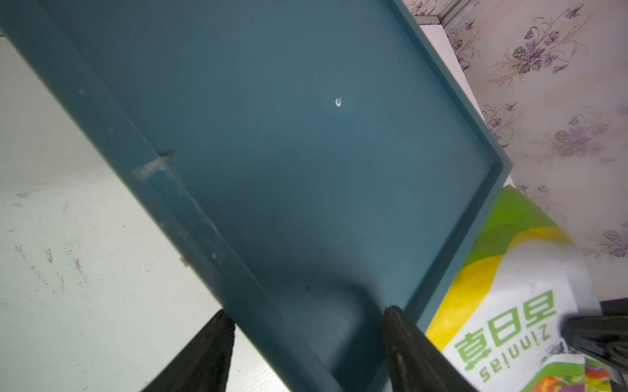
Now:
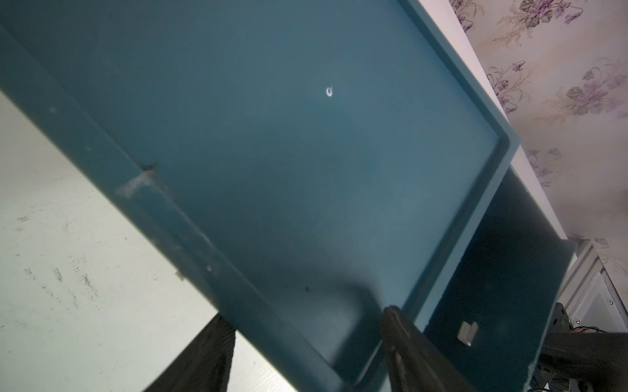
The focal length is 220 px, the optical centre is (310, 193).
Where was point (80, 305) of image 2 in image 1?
[66, 290]
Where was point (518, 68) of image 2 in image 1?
[510, 108]
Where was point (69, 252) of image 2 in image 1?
[64, 233]
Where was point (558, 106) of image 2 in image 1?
[546, 146]
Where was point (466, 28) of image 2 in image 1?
[464, 68]
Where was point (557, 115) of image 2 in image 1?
[546, 155]
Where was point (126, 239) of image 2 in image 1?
[123, 227]
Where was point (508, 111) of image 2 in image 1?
[500, 146]
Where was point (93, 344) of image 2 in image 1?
[73, 332]
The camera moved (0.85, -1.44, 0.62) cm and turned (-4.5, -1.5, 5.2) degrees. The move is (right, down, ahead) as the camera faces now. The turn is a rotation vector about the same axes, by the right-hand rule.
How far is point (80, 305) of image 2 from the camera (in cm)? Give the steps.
Same point in image 1: (66, 290)
Lens distortion: small, but non-square pixels can throw off triangulation
Estimated depth ≈ 22.7 cm
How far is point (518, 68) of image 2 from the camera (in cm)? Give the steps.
Same point in image 1: (510, 108)
Lens distortion: small, but non-square pixels can throw off triangulation
Estimated depth ≈ 54.8 cm
